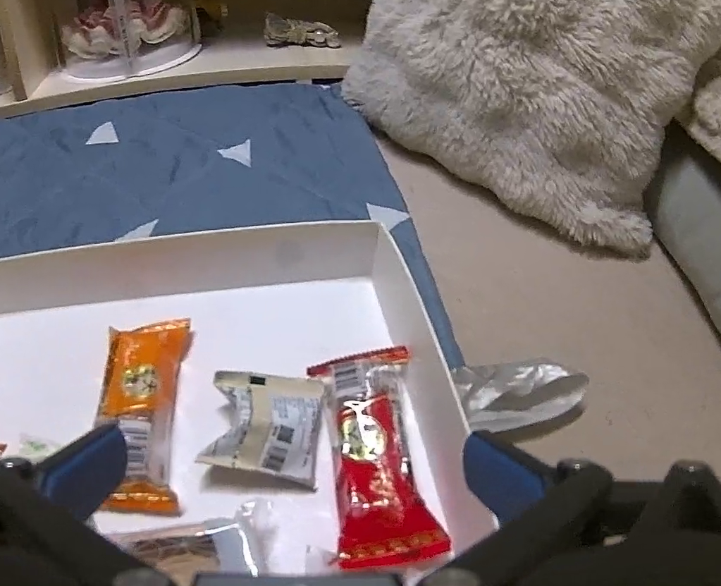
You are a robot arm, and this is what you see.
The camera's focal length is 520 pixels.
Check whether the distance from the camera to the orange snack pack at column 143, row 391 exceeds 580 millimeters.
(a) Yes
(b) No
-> (b) No
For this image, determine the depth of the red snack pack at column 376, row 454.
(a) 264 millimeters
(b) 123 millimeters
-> (a) 264 millimeters
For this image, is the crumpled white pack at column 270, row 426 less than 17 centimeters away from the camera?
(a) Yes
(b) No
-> (b) No
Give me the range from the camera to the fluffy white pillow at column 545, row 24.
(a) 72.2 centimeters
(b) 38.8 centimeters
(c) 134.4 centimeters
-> (b) 38.8 centimeters
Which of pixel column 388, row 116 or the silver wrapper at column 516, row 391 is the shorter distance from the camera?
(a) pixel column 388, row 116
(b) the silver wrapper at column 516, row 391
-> (b) the silver wrapper at column 516, row 391
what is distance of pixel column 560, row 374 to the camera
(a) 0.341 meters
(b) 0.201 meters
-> (a) 0.341 meters
